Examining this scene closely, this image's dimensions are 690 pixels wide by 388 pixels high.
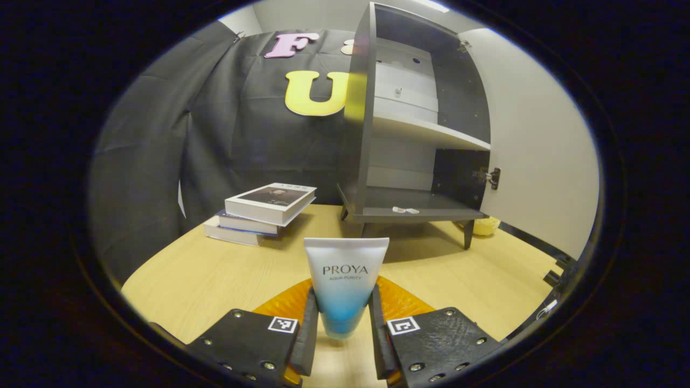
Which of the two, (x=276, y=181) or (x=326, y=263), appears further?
(x=276, y=181)

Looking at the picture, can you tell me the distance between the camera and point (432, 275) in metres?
0.296

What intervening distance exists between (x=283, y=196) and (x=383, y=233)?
0.309 meters

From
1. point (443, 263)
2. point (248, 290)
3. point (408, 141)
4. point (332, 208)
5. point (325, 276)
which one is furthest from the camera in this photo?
point (332, 208)

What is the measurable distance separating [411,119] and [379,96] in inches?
11.03

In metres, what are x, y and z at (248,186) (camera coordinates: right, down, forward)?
(-0.432, -0.049, 0.700)

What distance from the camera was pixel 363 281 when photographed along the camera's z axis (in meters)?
0.102

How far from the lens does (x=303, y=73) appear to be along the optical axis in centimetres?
59.4

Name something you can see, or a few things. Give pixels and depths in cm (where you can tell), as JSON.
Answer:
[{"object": "white-to-blue tube", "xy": [345, 285], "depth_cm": 10.0}, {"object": "cabinet", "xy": [415, 134]}, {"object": "table", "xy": [205, 280]}, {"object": "small pale scrap", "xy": [408, 210], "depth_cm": 31.7}]

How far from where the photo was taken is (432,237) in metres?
0.471

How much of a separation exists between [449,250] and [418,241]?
3.95 inches

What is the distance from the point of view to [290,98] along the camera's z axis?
623 mm

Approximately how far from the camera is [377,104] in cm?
47.1

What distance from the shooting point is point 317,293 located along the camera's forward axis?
0.103m

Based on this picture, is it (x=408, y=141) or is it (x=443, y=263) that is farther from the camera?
(x=408, y=141)

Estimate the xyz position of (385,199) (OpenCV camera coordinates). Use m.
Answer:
(0.096, 0.010, 0.391)

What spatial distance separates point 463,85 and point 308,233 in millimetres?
702

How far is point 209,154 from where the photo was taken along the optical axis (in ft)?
2.036
